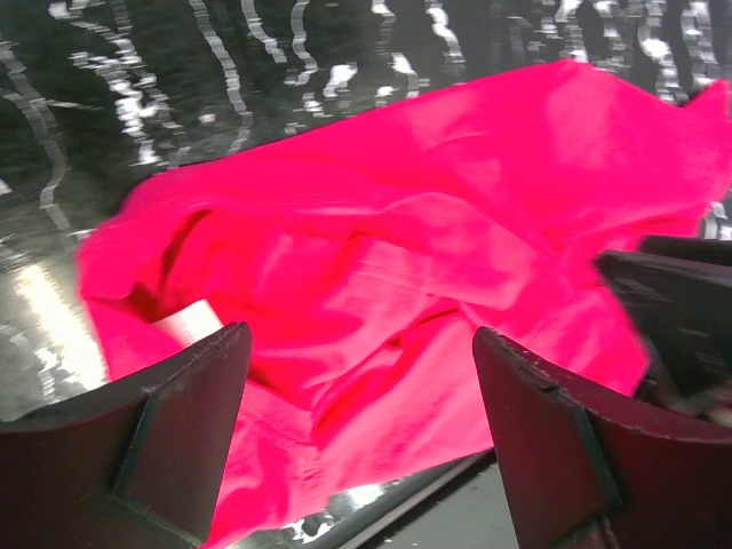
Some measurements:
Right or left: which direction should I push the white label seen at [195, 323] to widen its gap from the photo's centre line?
Left.
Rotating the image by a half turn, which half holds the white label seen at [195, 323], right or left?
Right.
